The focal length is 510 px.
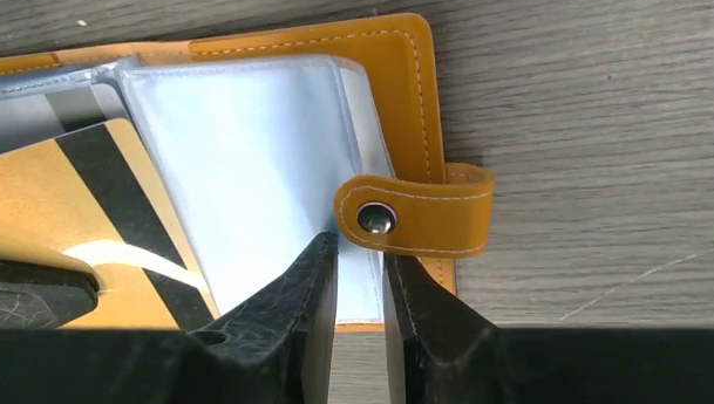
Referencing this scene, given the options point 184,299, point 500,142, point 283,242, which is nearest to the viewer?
point 500,142

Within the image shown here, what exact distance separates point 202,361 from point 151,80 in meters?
0.104

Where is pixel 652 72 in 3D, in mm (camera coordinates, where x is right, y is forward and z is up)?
(66, 110, 29)

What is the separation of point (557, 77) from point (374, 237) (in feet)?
0.187

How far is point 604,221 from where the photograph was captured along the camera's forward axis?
134 mm

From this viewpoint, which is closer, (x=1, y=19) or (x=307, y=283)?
(x=307, y=283)

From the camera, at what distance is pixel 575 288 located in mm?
149

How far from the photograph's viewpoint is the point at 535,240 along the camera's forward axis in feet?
0.468

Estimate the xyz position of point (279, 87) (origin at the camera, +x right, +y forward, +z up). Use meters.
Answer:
(-0.019, 0.122, 0.028)

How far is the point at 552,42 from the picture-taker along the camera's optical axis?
111mm

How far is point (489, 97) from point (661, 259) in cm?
6.8

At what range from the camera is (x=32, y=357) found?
34mm

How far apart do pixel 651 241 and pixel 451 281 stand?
56 mm

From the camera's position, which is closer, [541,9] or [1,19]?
[541,9]

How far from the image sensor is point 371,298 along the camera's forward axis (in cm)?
16.1

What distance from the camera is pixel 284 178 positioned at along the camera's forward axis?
13.6 centimetres

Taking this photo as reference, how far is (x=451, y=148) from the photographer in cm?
13.2

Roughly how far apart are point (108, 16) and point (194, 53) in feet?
0.088

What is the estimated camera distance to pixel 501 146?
5.06 inches

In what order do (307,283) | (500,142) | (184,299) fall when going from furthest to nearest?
(184,299) > (500,142) > (307,283)

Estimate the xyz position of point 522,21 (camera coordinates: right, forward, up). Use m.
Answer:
(0.037, 0.110, 0.040)

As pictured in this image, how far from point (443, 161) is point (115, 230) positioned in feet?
0.322

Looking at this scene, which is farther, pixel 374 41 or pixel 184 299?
pixel 184 299
